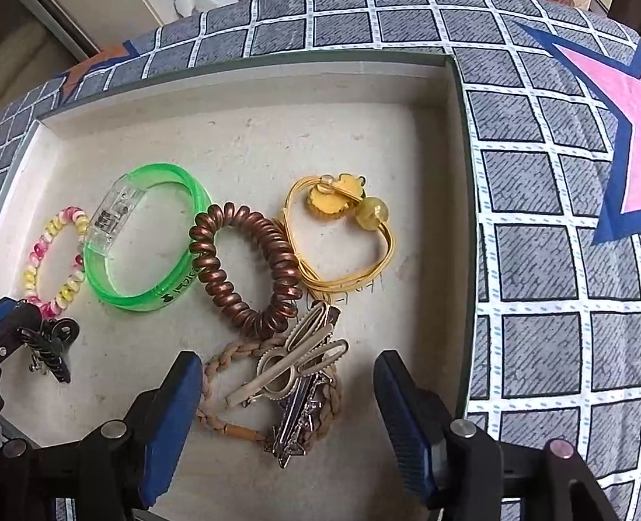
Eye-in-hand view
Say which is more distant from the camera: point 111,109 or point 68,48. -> point 68,48
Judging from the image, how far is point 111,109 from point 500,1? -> 0.284 meters
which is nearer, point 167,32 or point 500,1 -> point 500,1
